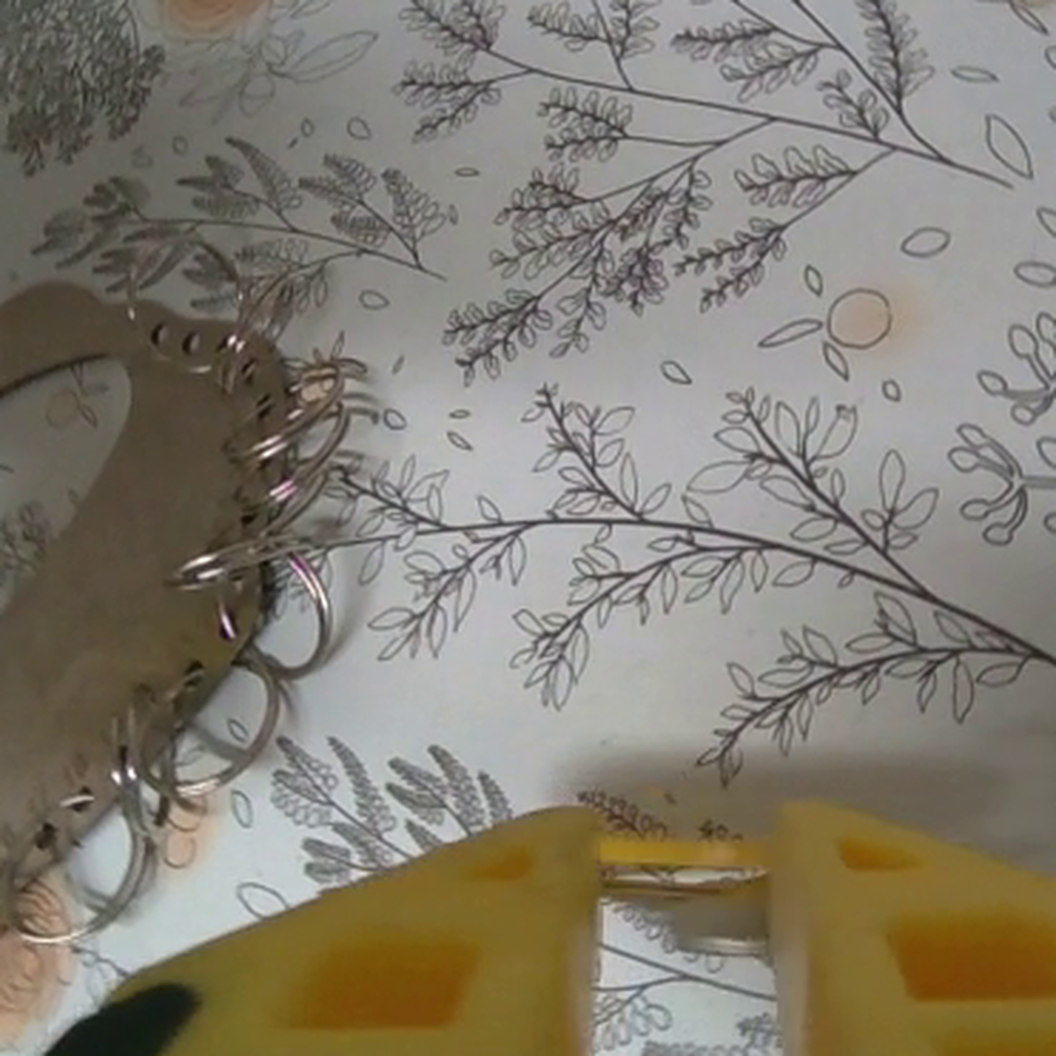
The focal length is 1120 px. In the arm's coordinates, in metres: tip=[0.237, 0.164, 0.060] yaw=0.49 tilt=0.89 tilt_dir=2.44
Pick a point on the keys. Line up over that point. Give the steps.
Keys: pixel (676, 872)
Spot straight below the gripper: (848, 852)
Error right in the picture ≈ -0.022 m
Error up in the picture ≈ -0.002 m
Picture right, in the arm's axes = (cos(yaw), sin(yaw)) = (cos(0.49), sin(0.49)) = (0.882, 0.471)
Picture up, in the arm's axes = (-sin(yaw), cos(yaw)) = (-0.471, 0.882)
Move = error right × picture right + error up × picture up = -0.022 × (0.882, 0.471) + (-0.002) × (-0.471, 0.882) = (-0.018, -0.012) m
Goal = tip + move = (0.237, 0.164) + (-0.018, -0.012) = (0.219, 0.152) m
Length of the move = √((-0.018)² + (-0.012)²) = 0.022 m
Lined up already (within 0.02 m)? 0.022 ≥ 0.02, so no
